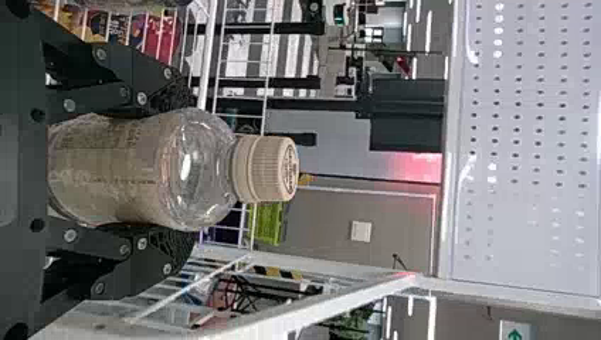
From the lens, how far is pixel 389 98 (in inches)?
51.82

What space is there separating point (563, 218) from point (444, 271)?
0.152m

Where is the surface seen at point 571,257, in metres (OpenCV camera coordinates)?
(0.313, 0.104, 0.358)

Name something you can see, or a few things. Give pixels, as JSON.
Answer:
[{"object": "clear bottle", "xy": [141, 170]}]

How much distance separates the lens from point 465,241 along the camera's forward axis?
37.6 cm

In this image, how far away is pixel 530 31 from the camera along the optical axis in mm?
386

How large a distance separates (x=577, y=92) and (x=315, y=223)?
5.793 ft

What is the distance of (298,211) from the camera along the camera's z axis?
2.085m

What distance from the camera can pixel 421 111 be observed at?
4.320ft

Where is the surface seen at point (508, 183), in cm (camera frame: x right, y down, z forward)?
(24.8, 1.8, 37.3)

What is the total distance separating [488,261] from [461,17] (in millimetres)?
312

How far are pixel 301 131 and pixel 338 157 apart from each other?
1.066ft

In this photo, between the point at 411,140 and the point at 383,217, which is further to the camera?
the point at 383,217

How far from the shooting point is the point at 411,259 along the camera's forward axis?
6.230 ft

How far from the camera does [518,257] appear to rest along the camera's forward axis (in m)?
0.367

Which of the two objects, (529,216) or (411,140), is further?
(411,140)

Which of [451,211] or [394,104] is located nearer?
[451,211]

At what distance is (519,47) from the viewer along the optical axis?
1.263ft
